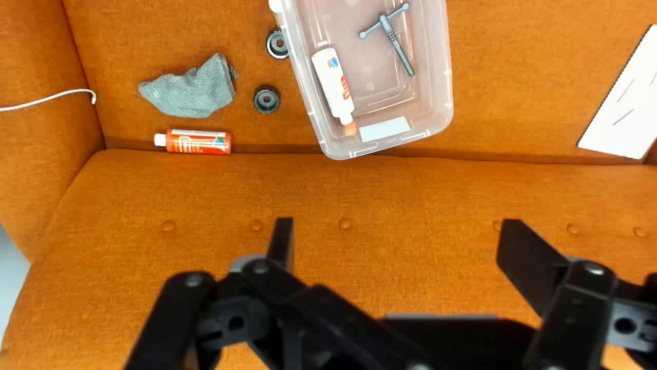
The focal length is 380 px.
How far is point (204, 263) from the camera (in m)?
0.648
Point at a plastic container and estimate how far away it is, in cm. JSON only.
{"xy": [404, 103], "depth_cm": 85.6}
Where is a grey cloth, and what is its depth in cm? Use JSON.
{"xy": [190, 95], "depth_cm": 78.5}
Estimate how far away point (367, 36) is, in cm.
78.8
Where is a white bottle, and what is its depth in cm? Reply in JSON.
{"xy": [325, 58], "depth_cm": 75.1}
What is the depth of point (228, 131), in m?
0.862
